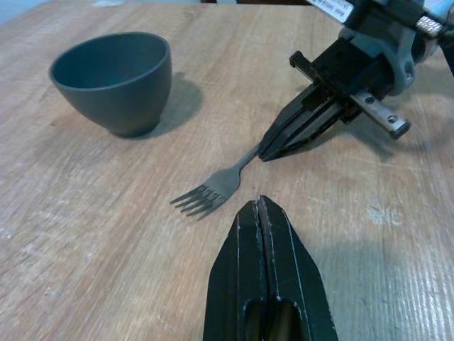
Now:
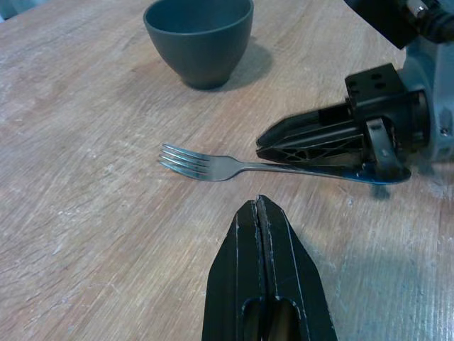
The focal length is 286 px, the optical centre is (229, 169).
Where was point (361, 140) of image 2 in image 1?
moved
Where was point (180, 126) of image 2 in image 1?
[109, 184]
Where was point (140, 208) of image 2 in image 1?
[68, 294]
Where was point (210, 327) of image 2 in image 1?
on the gripper
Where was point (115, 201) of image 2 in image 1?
[36, 291]
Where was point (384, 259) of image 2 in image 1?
[337, 304]
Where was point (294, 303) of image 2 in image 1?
on the gripper
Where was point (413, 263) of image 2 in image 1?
[365, 302]
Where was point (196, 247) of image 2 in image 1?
[136, 332]
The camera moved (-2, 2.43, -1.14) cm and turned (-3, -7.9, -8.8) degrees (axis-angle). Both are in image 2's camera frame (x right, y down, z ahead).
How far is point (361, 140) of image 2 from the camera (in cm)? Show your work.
Match in image 1: it moved, so can't triangulate
Estimated depth ≈ 17.3 cm
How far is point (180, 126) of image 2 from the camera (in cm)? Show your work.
Match in image 1: (109, 184)
Lens distortion: small
Without the rotation = (109, 184) rotated by (3, 7.9, 8.8) degrees = (153, 154)
Disparity in y = 154 - 126 = 28 px
Pixels from centre = 154 - 169 = -15 px
Depth = (focal length * move down - pixels from centre * move ahead) / disparity = (286 * 2.43 - (-15) * (-1.14)) / 28 = (694.98 - 17.1) / 28 = 677.88 / 28 = 24.2 cm
